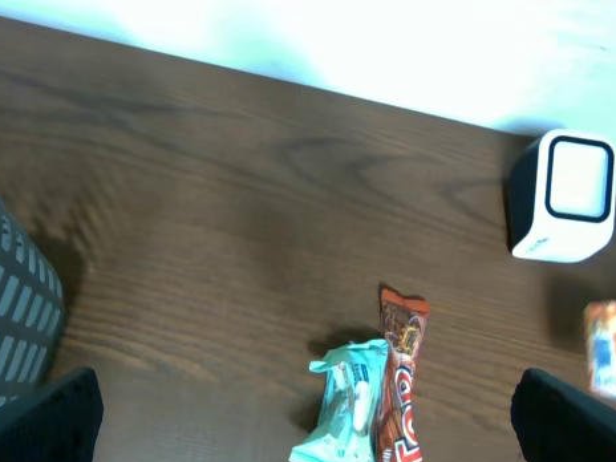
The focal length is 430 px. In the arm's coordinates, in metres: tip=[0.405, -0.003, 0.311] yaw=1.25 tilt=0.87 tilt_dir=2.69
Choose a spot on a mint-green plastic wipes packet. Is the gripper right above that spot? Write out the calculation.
Mint-green plastic wipes packet: pixel (336, 453)
Where the gripper would land: (248, 414)
Error right in the image ~ 0.071 m
Error up in the image ~ -0.030 m
Image right, in the arm's axes = (cos(yaw), sin(yaw)) = (cos(1.25), sin(1.25)) = (0.315, 0.949)
Image up, in the arm's axes = (-sin(yaw), cos(yaw)) = (-0.949, 0.315)
Move = error right * image right + error up * image up = 0.071 * (0.315, 0.949) + (-0.030) * (-0.949, 0.315) = (0.051, 0.058) m
New position = tip + move = (0.405, -0.003) + (0.051, 0.058) = (0.456, 0.055) m
Distance to move = sqrt(0.051**2 + 0.058**2) = 0.077 m
Lined up (within 0.02 m)? 0.077 >= 0.02, so no
